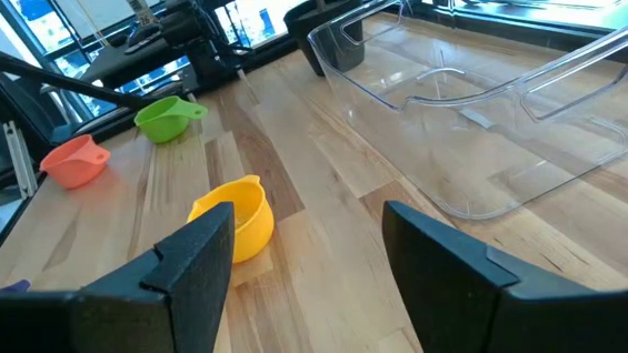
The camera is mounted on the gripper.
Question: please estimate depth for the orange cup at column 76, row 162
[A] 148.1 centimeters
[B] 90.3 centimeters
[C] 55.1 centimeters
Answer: C

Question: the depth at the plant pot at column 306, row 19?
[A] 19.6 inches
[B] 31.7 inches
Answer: A

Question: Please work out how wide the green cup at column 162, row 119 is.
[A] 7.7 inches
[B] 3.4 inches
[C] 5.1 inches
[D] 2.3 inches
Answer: B

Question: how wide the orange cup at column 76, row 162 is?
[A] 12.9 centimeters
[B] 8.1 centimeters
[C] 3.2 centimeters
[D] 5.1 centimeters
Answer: B

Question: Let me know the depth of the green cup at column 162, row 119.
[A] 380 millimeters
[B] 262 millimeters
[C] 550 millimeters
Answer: C

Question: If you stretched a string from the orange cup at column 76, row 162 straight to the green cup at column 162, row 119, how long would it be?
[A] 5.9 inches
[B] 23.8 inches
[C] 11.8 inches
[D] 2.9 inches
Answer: A

